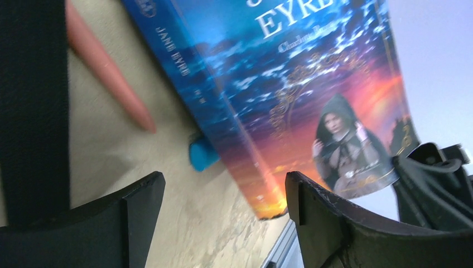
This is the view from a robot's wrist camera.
Operator check: the pink-orange pen at pixel (105, 67) left or right of TCP?

left

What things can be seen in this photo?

a book, a pink-orange pen-like stick, a small blue object, a black object at the left, black gripper parts

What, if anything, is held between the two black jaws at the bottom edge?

nothing, the jaws are open

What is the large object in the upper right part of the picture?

a book with a sunset-coloured cover

fingertips to the pink-orange pen at pixel (105, 67), forward component along the gripper's pointing direction only, in m? No need to be exact. Digits only.

0.04

